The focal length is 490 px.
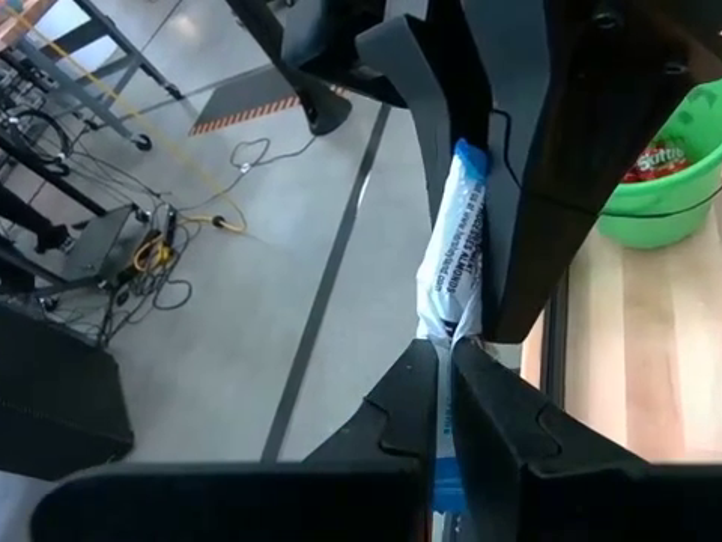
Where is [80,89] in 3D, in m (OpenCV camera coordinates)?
(-1.790, -1.164, 3.265)

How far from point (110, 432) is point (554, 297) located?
1953 millimetres

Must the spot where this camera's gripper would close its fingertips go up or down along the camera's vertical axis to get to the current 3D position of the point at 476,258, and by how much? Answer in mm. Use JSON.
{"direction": "up", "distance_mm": 23}

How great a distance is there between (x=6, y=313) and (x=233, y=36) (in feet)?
9.196

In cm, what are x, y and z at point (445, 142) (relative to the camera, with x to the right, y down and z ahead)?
(2.2, -3.3, 12.4)

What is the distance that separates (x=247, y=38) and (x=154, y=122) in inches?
37.23

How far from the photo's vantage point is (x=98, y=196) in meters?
3.389

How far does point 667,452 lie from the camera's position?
372 mm

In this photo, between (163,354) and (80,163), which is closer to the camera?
(163,354)

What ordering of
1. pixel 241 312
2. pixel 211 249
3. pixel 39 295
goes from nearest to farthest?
pixel 241 312 < pixel 211 249 < pixel 39 295

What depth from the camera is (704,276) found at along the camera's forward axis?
16.81 inches

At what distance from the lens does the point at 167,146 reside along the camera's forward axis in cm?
342.7

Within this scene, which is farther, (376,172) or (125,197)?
(125,197)

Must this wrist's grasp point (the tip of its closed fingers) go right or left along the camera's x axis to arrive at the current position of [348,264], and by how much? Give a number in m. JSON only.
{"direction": "left", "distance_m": 0.064}

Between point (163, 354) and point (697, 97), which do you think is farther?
point (163, 354)

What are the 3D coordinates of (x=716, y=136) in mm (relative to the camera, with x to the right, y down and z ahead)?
(321, -122, 413)

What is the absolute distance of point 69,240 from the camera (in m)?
3.194

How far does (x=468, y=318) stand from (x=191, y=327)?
228.2 centimetres

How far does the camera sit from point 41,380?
1870mm

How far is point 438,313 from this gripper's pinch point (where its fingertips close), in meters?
0.011

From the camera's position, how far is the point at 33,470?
1.803 m

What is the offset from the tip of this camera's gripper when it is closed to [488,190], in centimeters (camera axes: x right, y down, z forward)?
(1.0, -3.9, 0.3)

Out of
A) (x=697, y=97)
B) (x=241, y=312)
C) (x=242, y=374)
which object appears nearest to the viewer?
(x=697, y=97)

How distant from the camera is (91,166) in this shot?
370.6cm

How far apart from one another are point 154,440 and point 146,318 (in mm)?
695

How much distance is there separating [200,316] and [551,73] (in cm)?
229.9

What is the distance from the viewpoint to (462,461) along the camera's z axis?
3.48 inches
